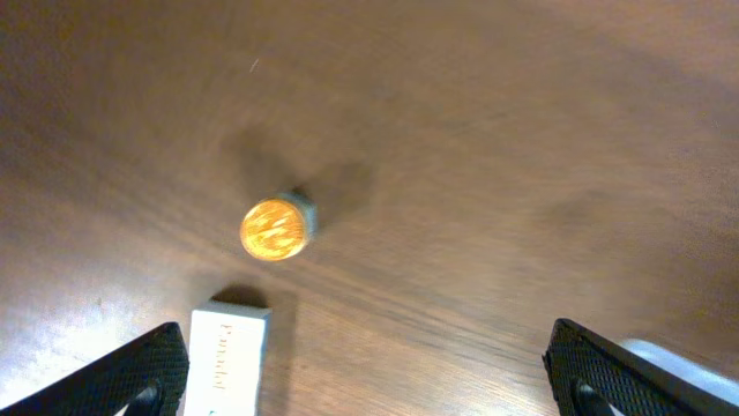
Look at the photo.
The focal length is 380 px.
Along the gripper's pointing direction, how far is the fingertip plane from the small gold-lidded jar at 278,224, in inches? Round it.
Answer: About 5 in
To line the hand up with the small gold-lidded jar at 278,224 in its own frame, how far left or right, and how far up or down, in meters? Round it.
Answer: Left 0.06 m, then down 0.04 m
